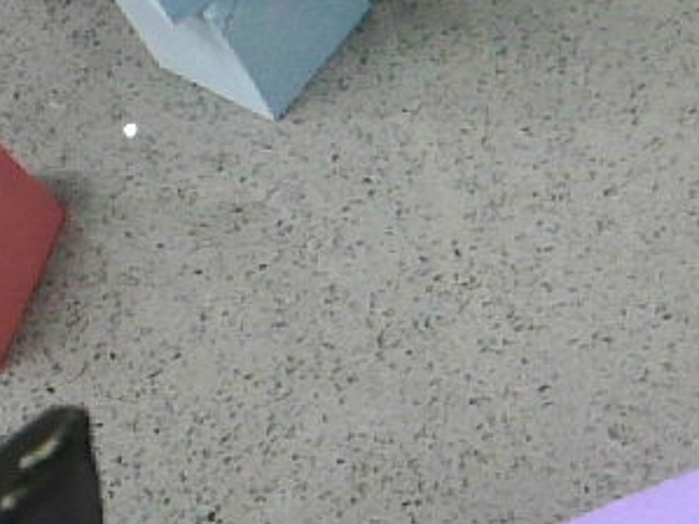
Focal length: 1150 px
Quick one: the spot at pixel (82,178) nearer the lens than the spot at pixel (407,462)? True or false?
false
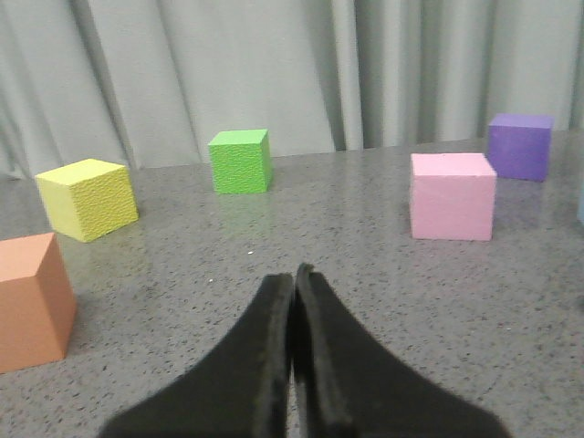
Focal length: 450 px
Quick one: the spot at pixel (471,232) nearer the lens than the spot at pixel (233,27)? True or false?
true
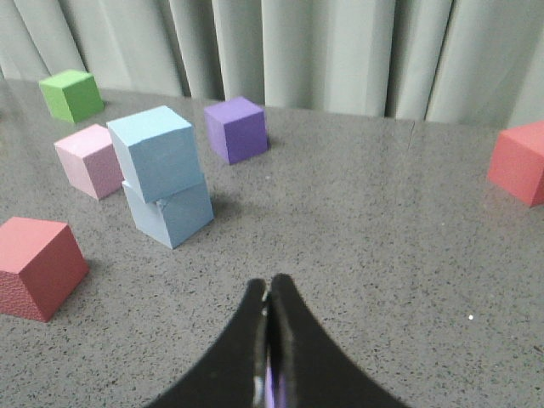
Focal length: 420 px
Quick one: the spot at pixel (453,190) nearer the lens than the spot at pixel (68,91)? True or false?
true
